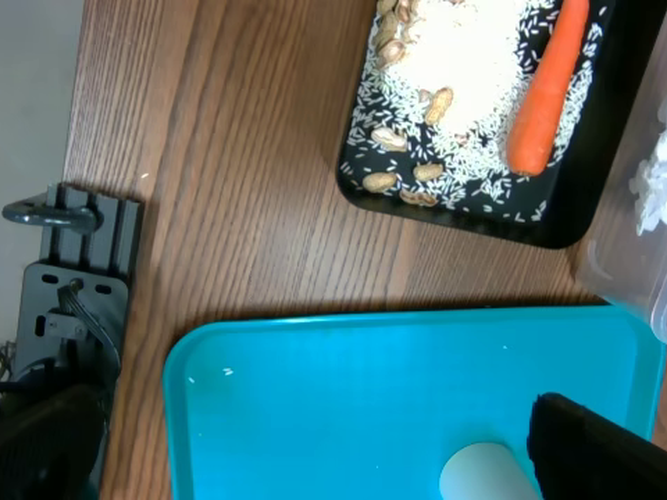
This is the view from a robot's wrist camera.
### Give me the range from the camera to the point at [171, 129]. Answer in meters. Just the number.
0.311

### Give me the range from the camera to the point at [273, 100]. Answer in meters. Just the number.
0.316

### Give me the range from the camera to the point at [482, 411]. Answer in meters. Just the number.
0.395

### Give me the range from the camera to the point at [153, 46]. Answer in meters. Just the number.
0.297

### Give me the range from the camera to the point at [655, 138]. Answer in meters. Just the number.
0.329

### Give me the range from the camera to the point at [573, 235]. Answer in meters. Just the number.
0.340

